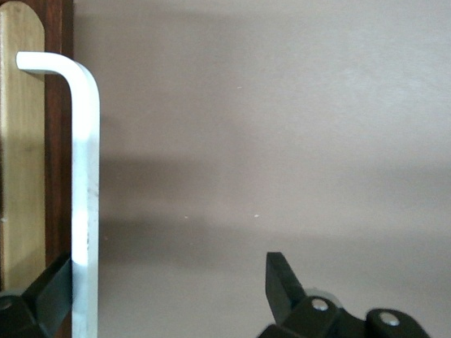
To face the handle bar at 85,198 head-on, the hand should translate 34 mm left and 46 mm up.
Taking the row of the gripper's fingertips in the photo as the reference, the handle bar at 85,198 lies above it.
